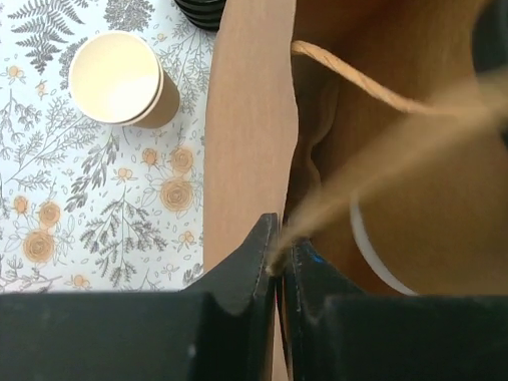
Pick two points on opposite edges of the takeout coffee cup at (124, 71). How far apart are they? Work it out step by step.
Real span ≈ 9.0 cm
Endpoints: (124, 31), (124, 124)
Apparent span = 124 − 31 = 93 px
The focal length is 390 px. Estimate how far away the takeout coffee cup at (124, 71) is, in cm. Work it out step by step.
Distance = focal length × real span ÷ apparent span = 390 × 9.0 ÷ 93 = 37.7 cm
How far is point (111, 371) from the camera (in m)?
0.029
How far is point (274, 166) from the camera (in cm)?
15.1
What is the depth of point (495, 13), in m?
0.081
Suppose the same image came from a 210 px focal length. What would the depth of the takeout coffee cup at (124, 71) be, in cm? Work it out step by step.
Distance = focal length × real span ÷ apparent span = 210 × 9.0 ÷ 93 = 20.3 cm
